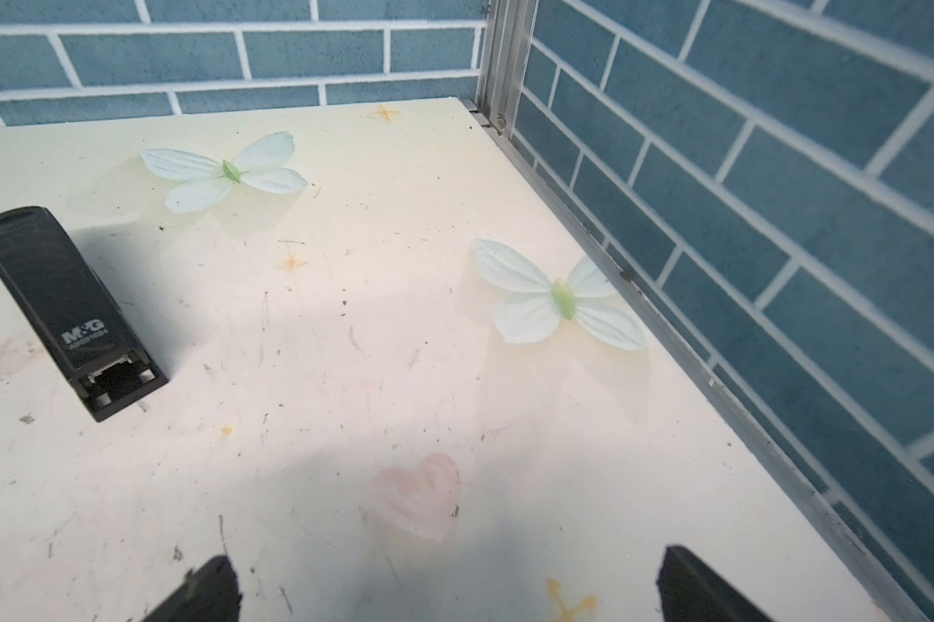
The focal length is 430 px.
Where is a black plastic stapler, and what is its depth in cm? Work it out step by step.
Position in the image: (66, 306)
Endpoints: (4, 211), (133, 403)
Size in the image = sqrt((133 - 4)**2 + (403 - 211)**2) = 231 px
True size ~ 10.2 cm
Distance = focal length * true size / size in the image = 430 * 10.2 / 231 = 19.0 cm
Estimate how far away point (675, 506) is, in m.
0.18
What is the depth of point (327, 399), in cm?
19.8
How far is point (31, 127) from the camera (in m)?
0.33
